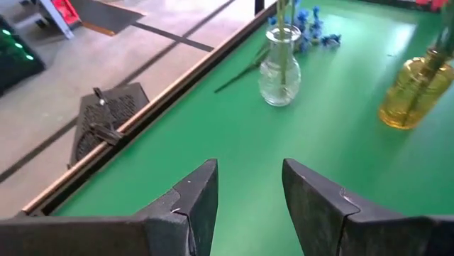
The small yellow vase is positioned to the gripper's right.
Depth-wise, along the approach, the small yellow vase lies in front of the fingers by 225 mm.
